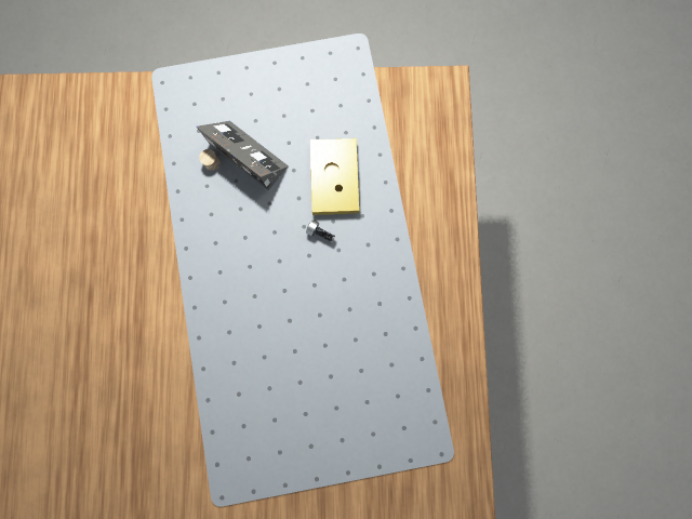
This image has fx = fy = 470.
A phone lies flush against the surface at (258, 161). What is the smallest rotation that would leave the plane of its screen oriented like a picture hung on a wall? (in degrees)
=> 36 degrees.
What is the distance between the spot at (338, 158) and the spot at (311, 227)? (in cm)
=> 11.2 centimeters.
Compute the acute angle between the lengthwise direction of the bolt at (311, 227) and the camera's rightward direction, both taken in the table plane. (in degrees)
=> 29 degrees.
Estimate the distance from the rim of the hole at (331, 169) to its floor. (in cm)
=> 0.7 centimeters.
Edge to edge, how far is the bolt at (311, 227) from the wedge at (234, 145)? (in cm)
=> 8.2 centimeters.
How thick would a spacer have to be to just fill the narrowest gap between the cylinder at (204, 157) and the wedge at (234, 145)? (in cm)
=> 0.7 centimeters.
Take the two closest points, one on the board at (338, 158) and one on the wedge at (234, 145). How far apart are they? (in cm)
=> 3.4 centimeters.
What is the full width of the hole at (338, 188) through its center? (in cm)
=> 1.2 centimeters.
